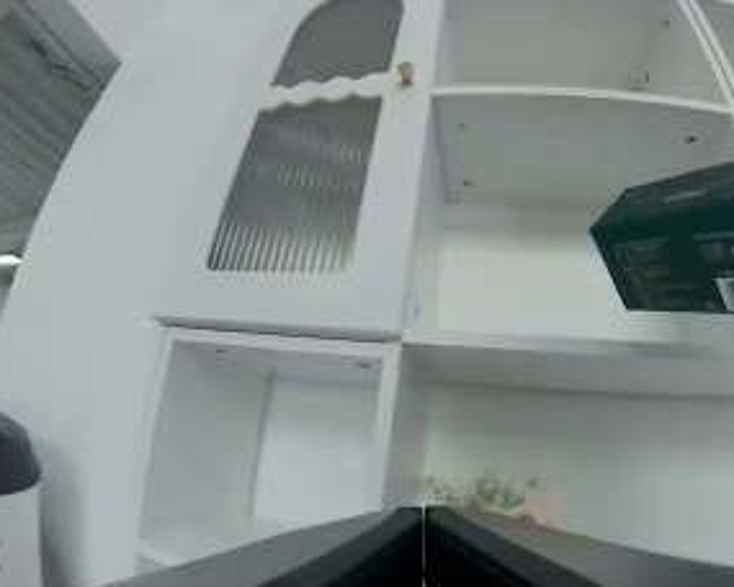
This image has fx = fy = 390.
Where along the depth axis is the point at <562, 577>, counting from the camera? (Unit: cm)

6

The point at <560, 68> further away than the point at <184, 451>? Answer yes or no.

yes

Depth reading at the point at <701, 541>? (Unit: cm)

37

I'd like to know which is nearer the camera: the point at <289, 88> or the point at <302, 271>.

point at <302, 271>

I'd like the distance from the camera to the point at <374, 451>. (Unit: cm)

32

